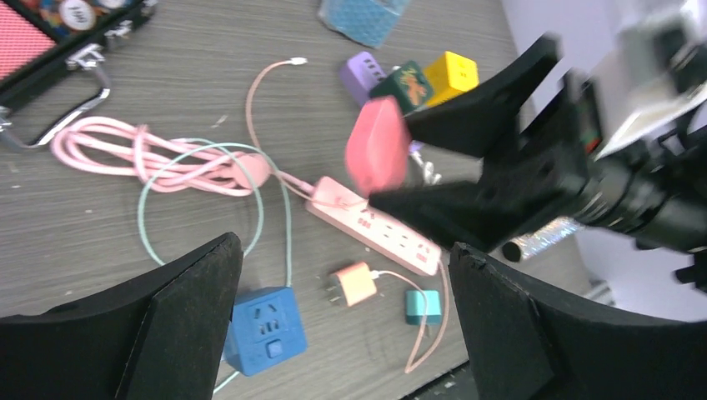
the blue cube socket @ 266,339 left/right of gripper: Left.
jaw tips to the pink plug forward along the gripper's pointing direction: 3.8 inches.
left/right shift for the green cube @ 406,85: 2.8 inches right.
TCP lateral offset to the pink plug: 0.8 inches right.
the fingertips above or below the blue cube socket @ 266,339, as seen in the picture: Above.
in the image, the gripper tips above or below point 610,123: Below.
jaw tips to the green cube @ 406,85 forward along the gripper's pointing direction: 12.8 inches.
